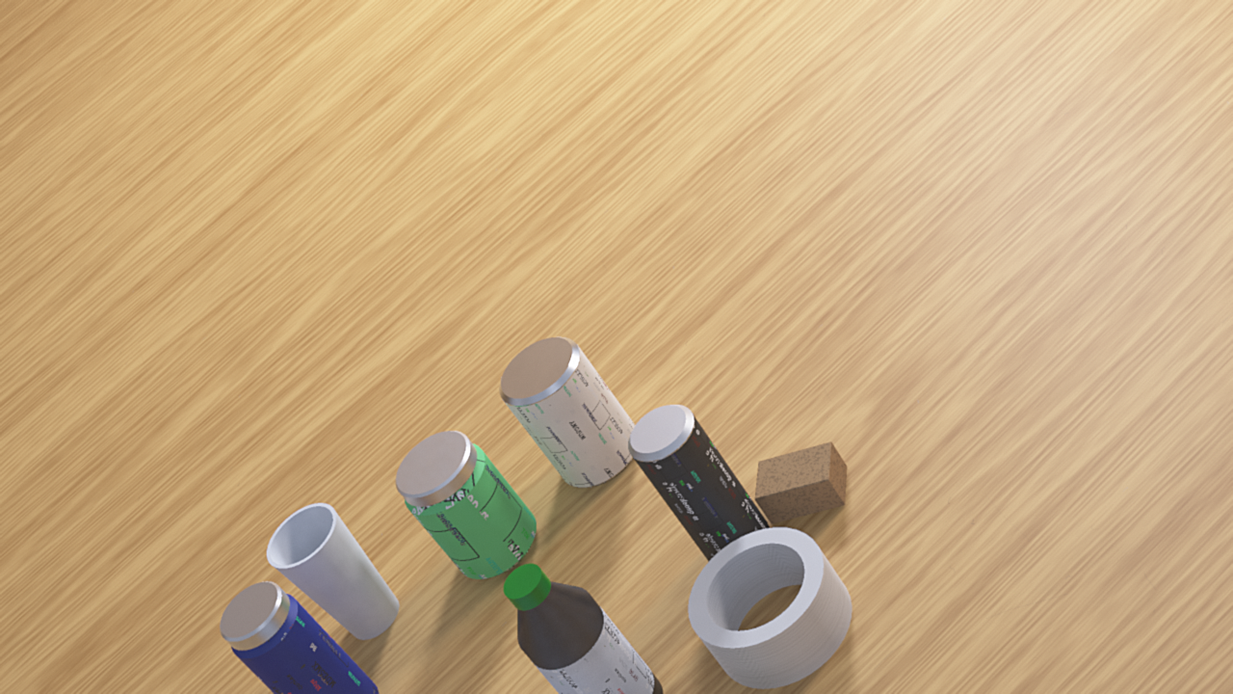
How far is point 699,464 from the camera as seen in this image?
1.41m

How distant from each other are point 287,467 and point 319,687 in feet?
1.29

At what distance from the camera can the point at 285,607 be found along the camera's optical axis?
1484 mm

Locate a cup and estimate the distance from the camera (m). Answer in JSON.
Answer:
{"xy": [332, 571], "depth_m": 1.569}

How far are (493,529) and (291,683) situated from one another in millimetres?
198

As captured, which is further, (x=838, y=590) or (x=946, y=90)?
(x=946, y=90)

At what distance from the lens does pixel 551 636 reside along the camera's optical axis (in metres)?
1.34

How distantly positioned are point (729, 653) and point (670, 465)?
13.8cm

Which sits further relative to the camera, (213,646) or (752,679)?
(213,646)

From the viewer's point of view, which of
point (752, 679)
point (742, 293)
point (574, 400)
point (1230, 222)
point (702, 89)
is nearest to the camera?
point (752, 679)

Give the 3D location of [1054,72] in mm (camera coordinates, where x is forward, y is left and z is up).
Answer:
(1706, -377, 236)

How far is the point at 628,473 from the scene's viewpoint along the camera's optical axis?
1610mm

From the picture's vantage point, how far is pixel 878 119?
1.79m

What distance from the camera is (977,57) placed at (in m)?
1.78

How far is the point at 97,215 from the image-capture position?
248.2cm

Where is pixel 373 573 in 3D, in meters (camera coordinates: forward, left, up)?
(1.607, 0.197, -0.183)

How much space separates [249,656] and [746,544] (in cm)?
38.4

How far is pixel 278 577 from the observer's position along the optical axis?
1.75 metres
